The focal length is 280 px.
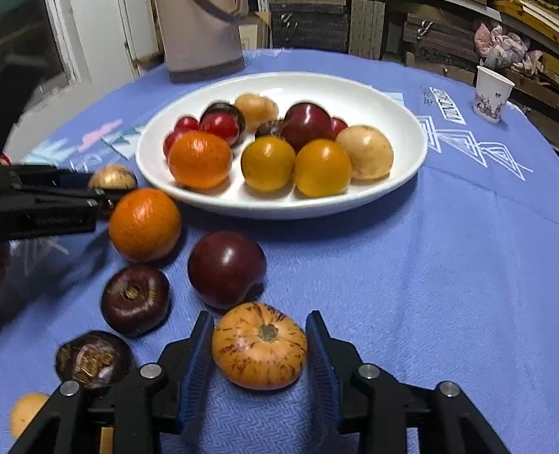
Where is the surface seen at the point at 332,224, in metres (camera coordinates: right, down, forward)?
(0.035, -0.002, 0.184)

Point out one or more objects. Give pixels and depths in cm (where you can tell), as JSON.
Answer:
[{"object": "small yellow fruit", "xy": [26, 411]}, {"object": "orange striped fruit", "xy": [260, 345], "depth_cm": 9.8}, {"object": "beige thermos jug", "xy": [200, 17], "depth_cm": 36.9}, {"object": "white oval plate", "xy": [399, 112], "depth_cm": 24.5}, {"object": "paper cup", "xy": [492, 94]}, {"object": "dark plum", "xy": [227, 269], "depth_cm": 12.6}]

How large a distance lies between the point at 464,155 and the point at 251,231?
25.4 cm

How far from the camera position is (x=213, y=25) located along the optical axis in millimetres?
390

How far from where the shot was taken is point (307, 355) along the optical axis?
111 mm

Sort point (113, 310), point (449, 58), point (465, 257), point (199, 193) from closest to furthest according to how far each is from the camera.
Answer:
point (113, 310), point (465, 257), point (199, 193), point (449, 58)

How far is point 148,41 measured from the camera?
124.1 centimetres

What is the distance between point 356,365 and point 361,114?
268mm

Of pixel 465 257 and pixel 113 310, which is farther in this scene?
pixel 465 257

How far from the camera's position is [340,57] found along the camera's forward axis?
1.767 feet

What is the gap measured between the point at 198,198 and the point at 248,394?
0.11 metres

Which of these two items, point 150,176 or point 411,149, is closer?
point 150,176

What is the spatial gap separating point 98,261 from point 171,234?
0.241 feet

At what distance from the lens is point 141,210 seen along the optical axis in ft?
0.47

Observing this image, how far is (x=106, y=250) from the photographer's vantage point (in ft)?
0.58

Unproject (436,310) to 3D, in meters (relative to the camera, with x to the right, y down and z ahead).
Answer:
(0.091, 0.046, 0.136)

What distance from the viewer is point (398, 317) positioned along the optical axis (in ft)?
0.44

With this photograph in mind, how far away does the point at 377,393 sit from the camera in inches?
2.47
